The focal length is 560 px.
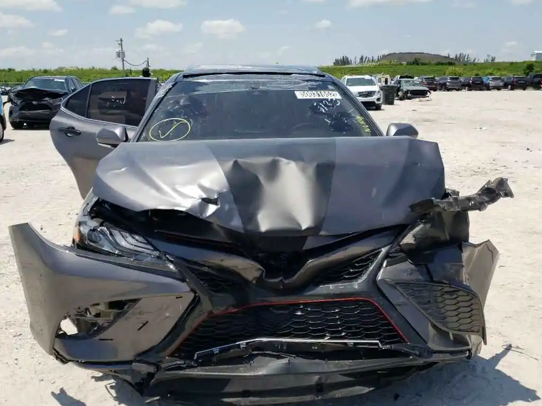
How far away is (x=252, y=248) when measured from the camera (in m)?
2.55

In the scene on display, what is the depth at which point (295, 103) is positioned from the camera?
4.20 meters

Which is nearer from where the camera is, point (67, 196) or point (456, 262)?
point (456, 262)

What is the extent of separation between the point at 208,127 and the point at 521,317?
2.57 metres

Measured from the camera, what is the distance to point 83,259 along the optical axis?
2485 millimetres

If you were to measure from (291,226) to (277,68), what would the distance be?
2749 millimetres

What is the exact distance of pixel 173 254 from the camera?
2.52 m

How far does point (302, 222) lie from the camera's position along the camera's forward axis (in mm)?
2551

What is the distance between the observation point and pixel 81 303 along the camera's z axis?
2.47m

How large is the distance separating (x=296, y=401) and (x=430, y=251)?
940 millimetres

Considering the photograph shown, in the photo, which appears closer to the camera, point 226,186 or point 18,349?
point 226,186

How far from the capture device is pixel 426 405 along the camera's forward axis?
2.88m

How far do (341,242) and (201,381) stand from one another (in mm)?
895

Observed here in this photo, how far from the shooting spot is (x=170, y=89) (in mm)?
4423

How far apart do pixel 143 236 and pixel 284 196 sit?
0.69 metres

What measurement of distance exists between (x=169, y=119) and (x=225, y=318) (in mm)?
1989

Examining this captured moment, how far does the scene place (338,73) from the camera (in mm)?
64442

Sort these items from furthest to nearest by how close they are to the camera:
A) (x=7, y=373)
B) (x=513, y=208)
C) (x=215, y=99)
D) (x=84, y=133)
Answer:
(x=513, y=208) > (x=84, y=133) > (x=215, y=99) > (x=7, y=373)

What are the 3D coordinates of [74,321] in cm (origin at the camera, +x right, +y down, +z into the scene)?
(-95, 57, 266)

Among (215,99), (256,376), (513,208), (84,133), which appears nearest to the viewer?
(256,376)

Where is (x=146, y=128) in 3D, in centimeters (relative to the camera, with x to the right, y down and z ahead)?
(-89, -53, 396)

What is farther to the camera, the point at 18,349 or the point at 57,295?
the point at 18,349

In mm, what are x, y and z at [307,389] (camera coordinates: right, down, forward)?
(167, 843, 2520)
